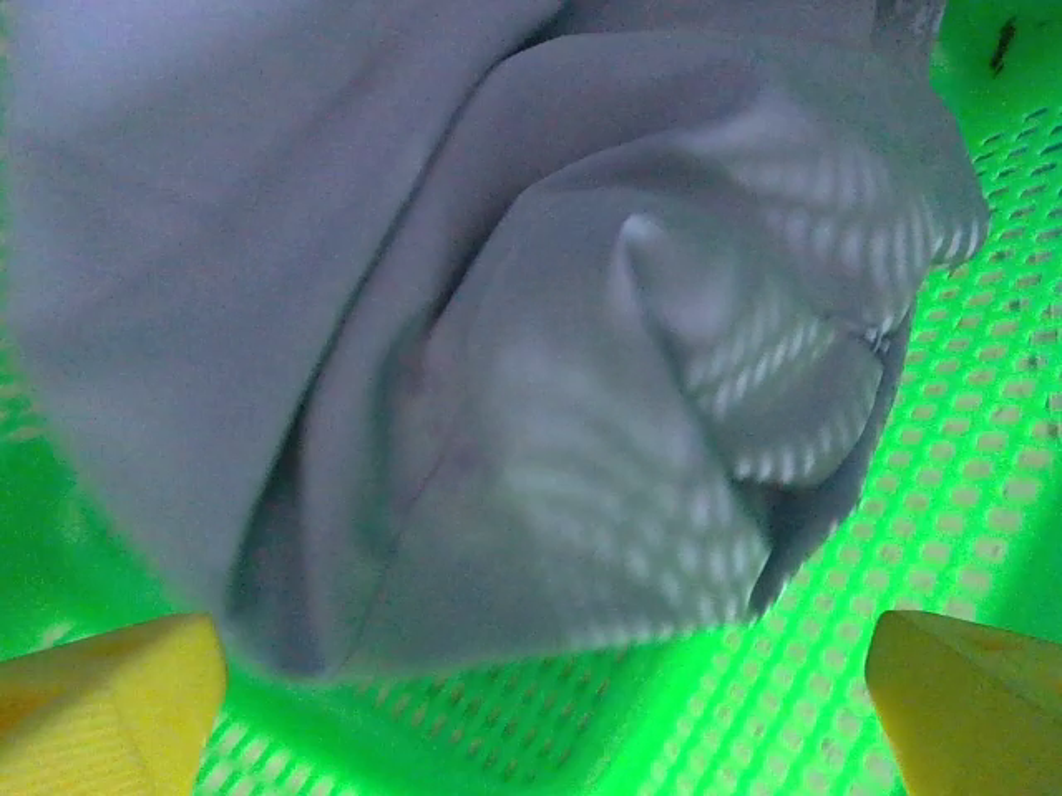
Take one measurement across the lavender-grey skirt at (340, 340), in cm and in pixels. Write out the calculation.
True size ≈ 22.7 cm
Edge pixels: (14, 340), (906, 340)
Size in the image = 906 - 14 = 892 px
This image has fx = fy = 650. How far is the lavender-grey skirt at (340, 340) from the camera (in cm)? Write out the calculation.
Depth = focal length * true size / size in the image = 650 * 22.7 / 892 = 16.5 cm
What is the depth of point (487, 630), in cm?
17.6
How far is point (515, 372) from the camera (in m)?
0.15
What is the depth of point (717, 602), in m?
0.17
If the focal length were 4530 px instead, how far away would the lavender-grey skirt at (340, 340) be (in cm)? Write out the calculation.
Depth = focal length * true size / size in the image = 4530 * 22.7 / 892 = 115.3 cm
